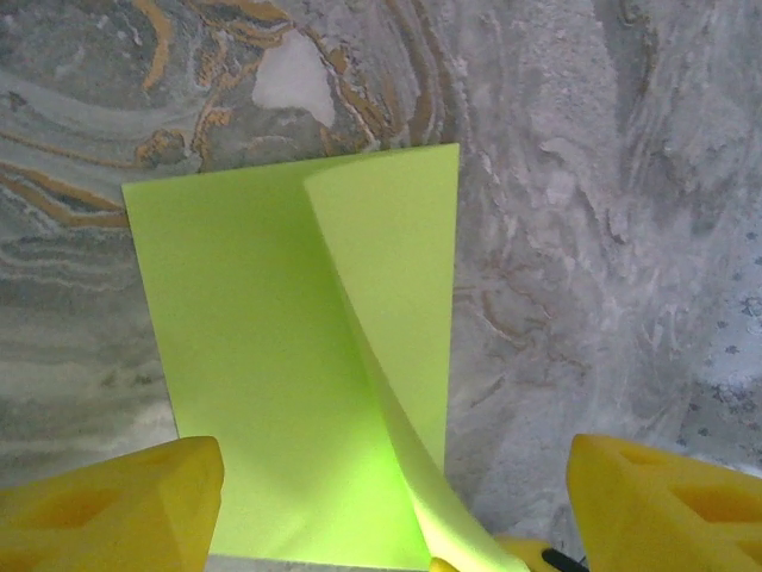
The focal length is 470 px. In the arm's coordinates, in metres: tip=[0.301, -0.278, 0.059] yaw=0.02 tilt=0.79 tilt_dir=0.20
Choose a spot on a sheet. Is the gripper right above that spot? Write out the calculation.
Sheet: pixel (262, 346)
Spot straight below the gripper: (281, 386)
Gap right in the picture ~ -0.005 m
Gap up in the picture ~ 0.012 m
Picture right, in the arm's axes = (cos(yaw), sin(yaw)) = (cos(0.02), sin(0.02)) = (1.000, 0.020)
Picture up, in the arm's axes = (-sin(yaw), cos(yaw)) = (-0.020, 1.000)
Move = gap right * picture right + gap up * picture up = -0.005 * (1.000, 0.020) + 0.012 * (-0.020, 1.000) = (-0.005, 0.012) m
Target = tip + move = (0.301, -0.278) + (-0.005, 0.012) = (0.296, -0.266) m
Distance to move = sqrt((-0.005)**2 + 0.012**2) = 0.013 m
Lined up (within 0.02 m)? 0.013 < 0.02, so yes
